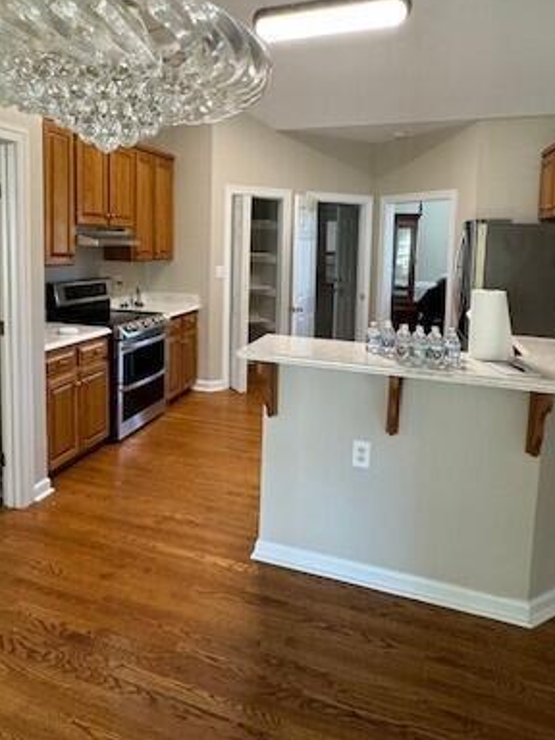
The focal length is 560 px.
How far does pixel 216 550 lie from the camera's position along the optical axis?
290cm

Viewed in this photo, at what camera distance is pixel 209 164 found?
5009 millimetres

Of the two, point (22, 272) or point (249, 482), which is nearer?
point (22, 272)

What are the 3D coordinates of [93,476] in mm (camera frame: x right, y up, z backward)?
(-1164, -642, -3620)

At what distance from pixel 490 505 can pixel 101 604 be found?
1.65m

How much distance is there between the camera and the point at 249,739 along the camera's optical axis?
1.91 meters

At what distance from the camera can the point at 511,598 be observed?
98.6 inches

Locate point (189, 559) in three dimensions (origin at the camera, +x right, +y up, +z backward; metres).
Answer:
(-0.42, -0.87, -2.82)

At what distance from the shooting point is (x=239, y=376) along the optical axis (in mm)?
5640

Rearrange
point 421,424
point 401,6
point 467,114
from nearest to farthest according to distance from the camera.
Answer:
point 421,424 → point 401,6 → point 467,114

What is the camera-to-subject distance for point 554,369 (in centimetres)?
232

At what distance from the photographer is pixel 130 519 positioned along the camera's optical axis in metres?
3.14

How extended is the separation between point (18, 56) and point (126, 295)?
4.23m

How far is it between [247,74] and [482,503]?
1.92 metres

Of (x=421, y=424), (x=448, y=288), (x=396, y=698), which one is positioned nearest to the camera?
(x=396, y=698)

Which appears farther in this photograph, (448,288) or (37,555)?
(448,288)

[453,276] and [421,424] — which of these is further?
[453,276]

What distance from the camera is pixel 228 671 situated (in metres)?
2.16

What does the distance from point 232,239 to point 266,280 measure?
2.17ft

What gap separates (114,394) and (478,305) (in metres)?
2.64

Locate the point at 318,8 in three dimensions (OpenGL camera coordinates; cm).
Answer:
(25, 218, -311)

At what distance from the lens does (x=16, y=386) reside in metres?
2.99

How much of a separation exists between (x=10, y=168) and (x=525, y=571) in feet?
9.71
